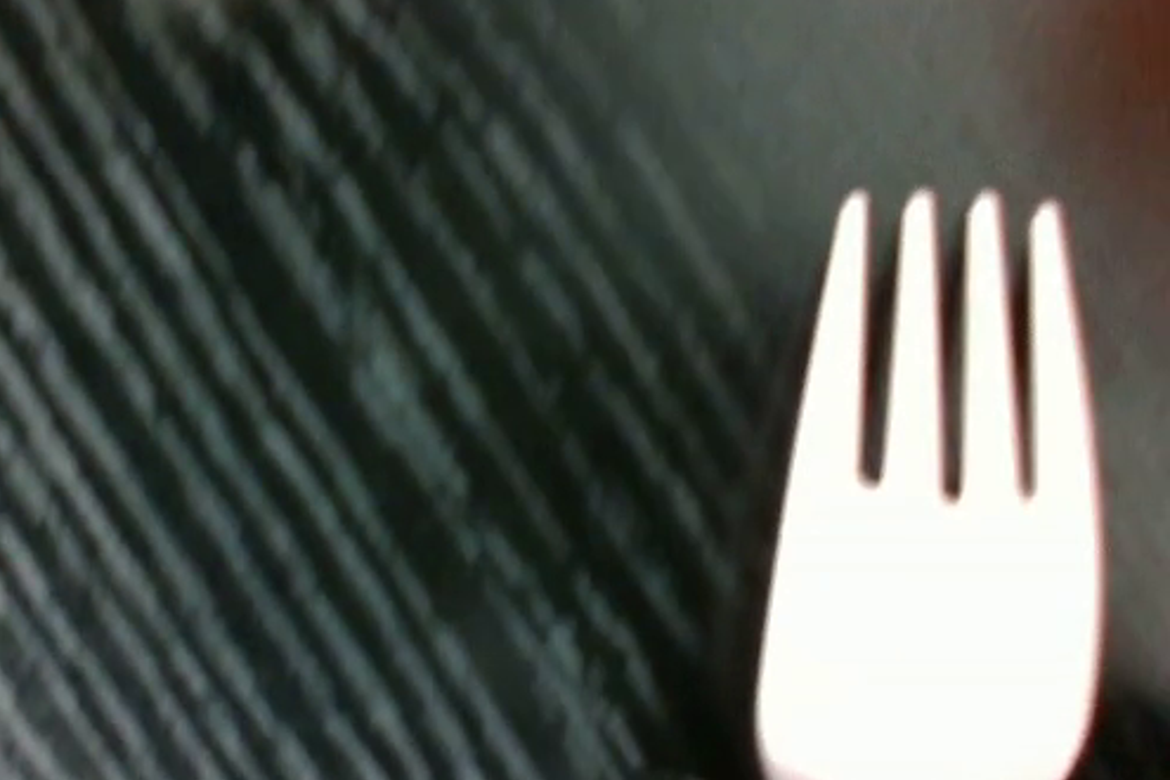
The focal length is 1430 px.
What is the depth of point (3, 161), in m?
0.124
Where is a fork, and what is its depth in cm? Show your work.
Position in the image: (934, 672)
Endpoints: (769, 594), (1102, 633)
Size in the image = sqrt((1102 - 769)^2 + (633 - 594)^2) = 335 px
Physical size: about 2.7 cm
Distance from the camera = focal length * physical size / size in the image = 1430 * 2.7 / 335 = 11.5 cm
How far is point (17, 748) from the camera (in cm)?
13.0
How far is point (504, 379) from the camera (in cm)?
12.5
